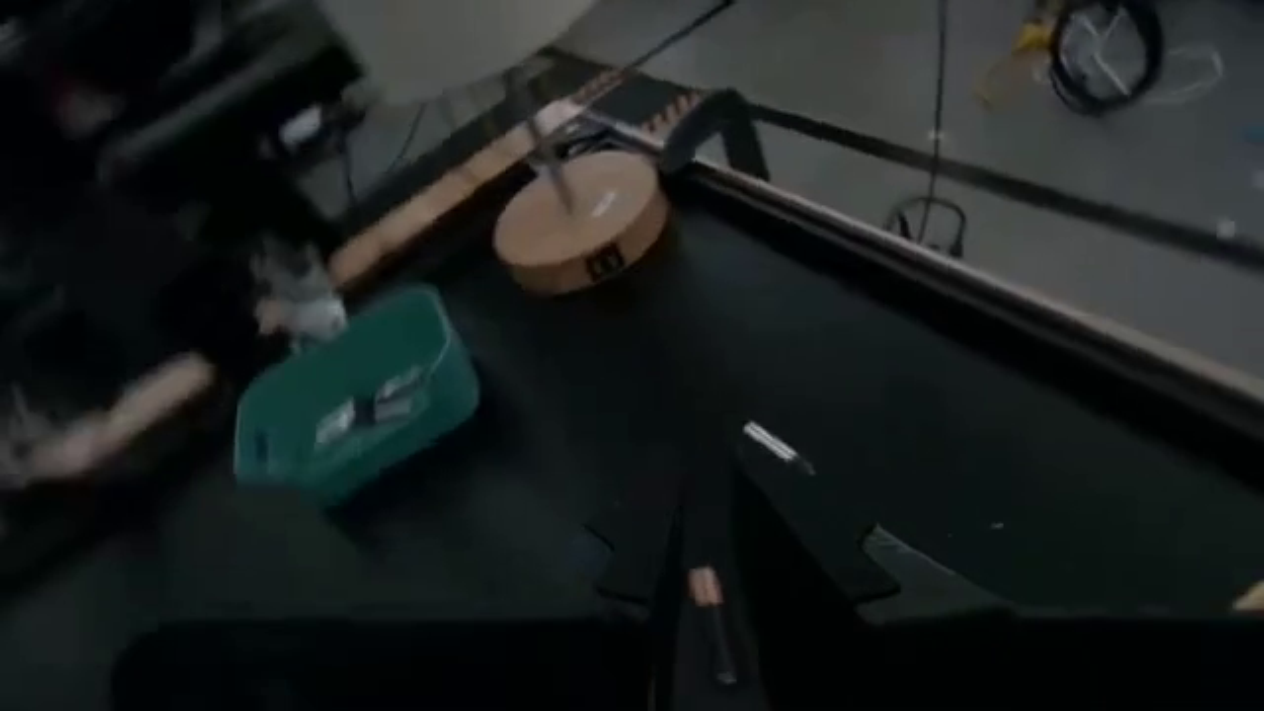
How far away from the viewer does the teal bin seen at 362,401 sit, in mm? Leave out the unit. 474
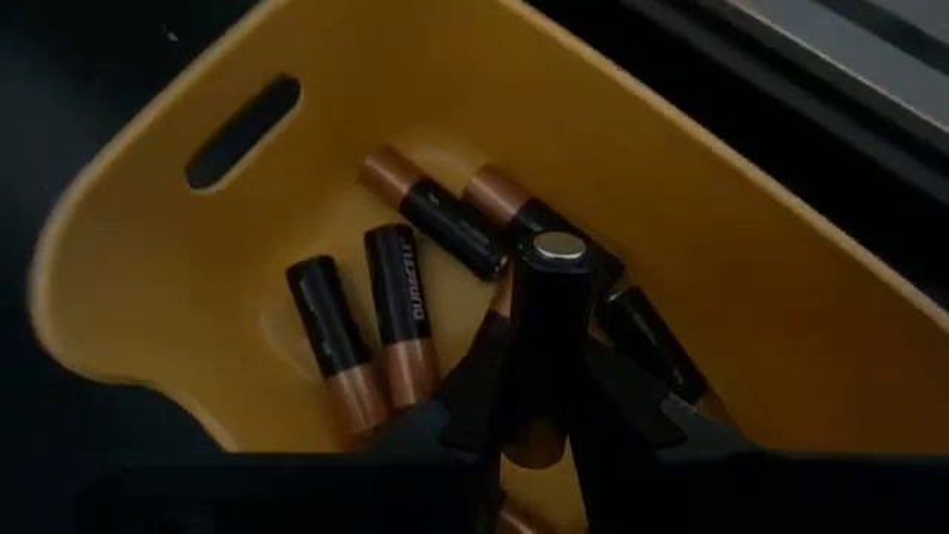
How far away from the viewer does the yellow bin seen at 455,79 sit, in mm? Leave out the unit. 123
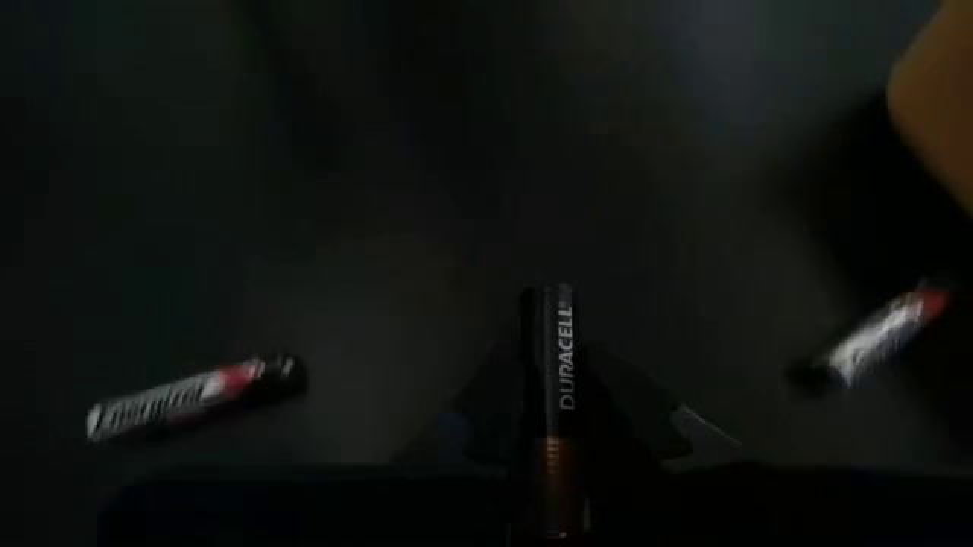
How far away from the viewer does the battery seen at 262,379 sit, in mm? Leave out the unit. 119
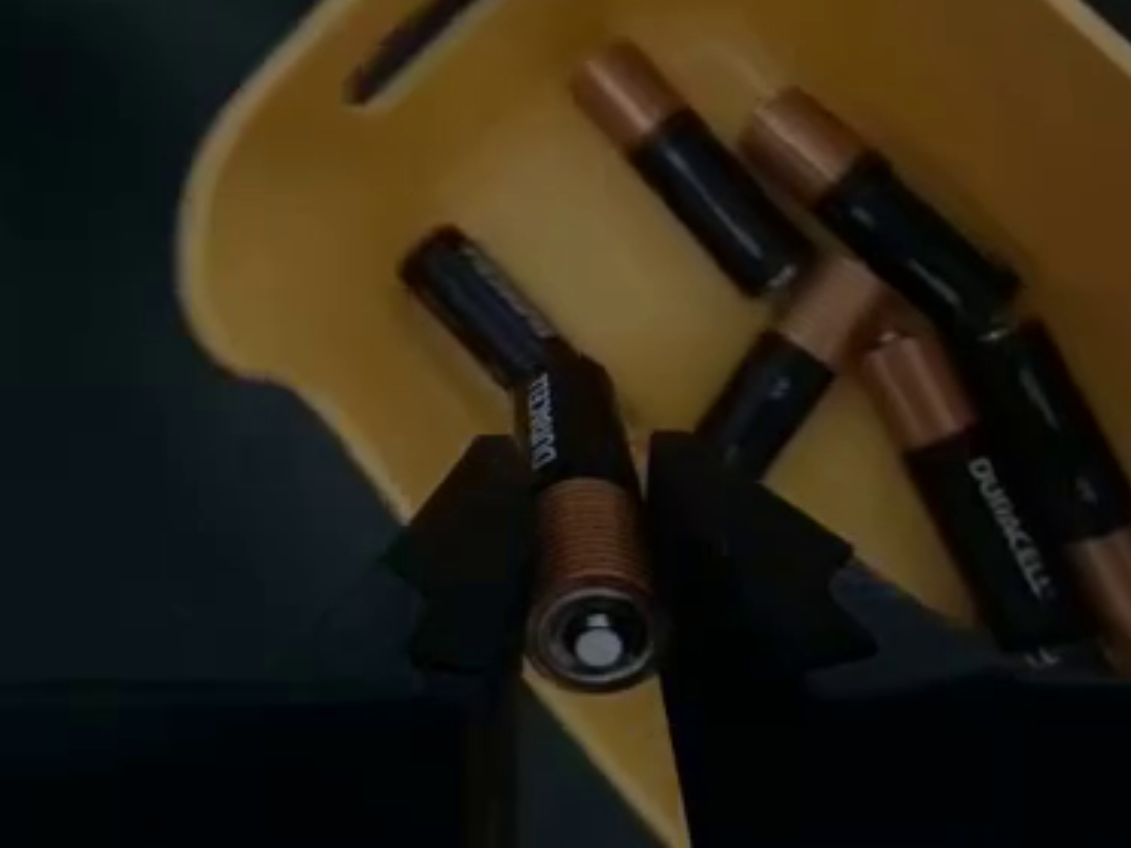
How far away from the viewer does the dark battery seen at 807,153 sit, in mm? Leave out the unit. 161
